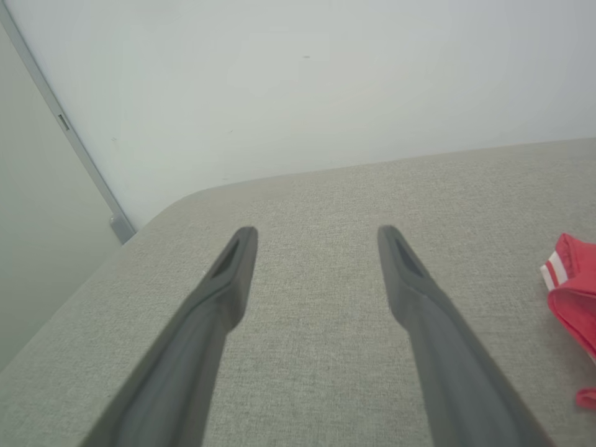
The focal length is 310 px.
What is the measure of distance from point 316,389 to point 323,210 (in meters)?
0.215

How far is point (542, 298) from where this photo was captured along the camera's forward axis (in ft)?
0.653

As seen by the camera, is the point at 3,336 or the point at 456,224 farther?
the point at 3,336

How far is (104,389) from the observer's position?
0.250 m

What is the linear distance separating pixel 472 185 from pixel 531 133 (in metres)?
0.385

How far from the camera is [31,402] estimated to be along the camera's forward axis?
264 mm

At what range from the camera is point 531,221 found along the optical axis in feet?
0.856

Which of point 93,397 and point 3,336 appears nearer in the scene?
point 93,397

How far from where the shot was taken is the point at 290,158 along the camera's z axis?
717mm

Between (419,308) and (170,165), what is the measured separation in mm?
830

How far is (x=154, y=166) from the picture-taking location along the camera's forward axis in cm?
81.5

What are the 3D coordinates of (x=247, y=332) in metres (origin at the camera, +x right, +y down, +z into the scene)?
(-0.040, 0.087, 0.251)

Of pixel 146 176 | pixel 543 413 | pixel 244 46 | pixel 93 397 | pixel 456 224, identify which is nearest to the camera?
pixel 543 413

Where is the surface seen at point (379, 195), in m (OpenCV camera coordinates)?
(0.102, -0.036, 0.373)

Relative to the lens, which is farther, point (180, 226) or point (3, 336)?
point (3, 336)

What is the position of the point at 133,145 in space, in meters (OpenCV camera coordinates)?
(-0.411, -0.196, 0.794)

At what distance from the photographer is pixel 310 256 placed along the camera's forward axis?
30.7 cm

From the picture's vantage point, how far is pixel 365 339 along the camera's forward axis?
217 mm

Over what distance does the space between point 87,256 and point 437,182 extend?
86.1 cm

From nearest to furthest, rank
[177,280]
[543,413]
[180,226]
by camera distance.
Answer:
[543,413]
[177,280]
[180,226]

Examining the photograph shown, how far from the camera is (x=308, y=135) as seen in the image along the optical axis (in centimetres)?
67.5

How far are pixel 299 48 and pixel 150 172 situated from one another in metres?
0.506

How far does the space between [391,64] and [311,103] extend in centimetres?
17.6
